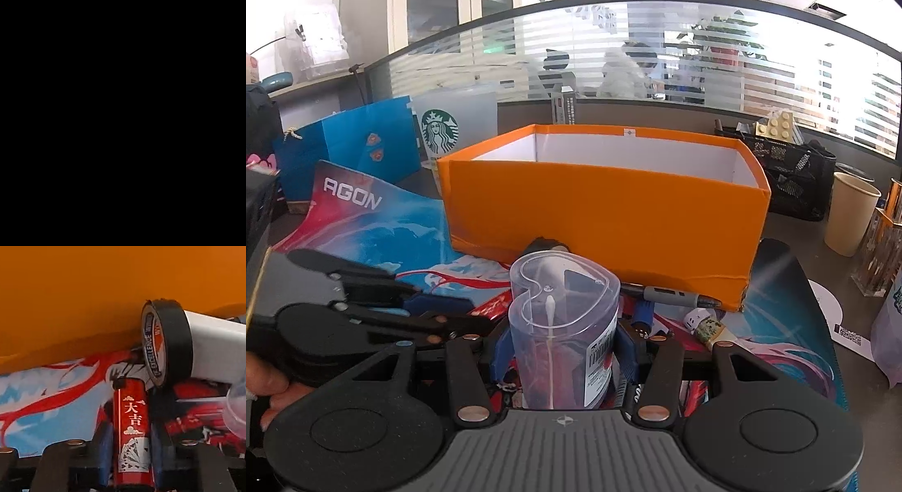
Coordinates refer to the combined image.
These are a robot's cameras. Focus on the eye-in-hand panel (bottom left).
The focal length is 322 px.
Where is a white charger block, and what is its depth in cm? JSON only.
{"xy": [216, 346], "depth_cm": 19.2}
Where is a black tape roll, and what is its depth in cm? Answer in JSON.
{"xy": [166, 342], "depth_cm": 17.3}
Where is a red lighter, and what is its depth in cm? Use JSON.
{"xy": [133, 432], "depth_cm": 12.7}
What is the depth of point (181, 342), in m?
0.173
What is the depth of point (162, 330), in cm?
17.7
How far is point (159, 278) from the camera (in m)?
0.215
